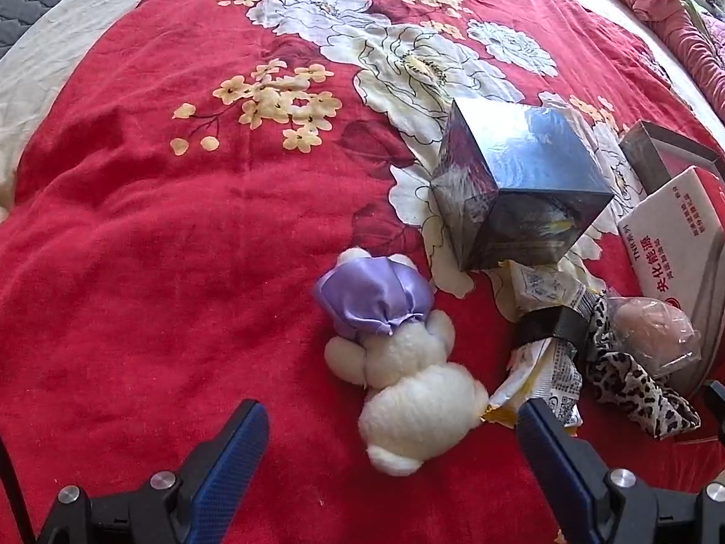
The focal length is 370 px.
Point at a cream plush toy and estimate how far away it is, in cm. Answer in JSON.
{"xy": [391, 346], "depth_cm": 14.8}
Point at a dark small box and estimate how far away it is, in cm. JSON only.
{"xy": [517, 184], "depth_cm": 15.4}
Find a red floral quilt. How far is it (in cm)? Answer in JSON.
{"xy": [251, 127], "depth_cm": 20.1}
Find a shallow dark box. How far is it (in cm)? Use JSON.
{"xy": [656, 152], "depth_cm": 25.6}
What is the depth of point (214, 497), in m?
0.071
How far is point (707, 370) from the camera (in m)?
0.172
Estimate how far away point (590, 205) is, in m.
0.170
